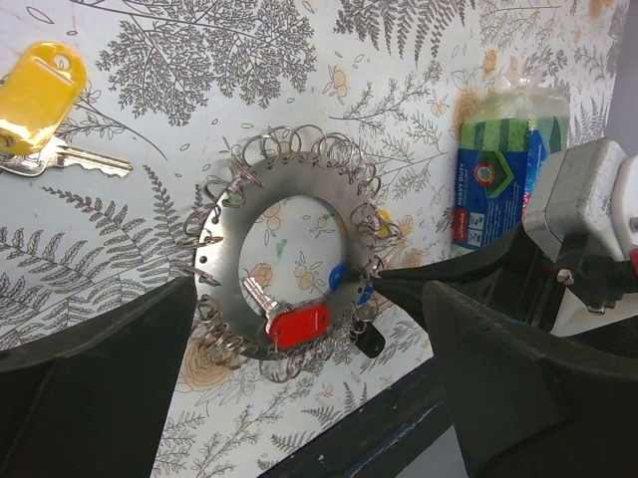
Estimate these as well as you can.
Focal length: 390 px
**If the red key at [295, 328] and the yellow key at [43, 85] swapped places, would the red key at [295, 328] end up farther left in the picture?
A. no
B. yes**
B

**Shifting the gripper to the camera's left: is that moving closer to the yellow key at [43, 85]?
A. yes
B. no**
A

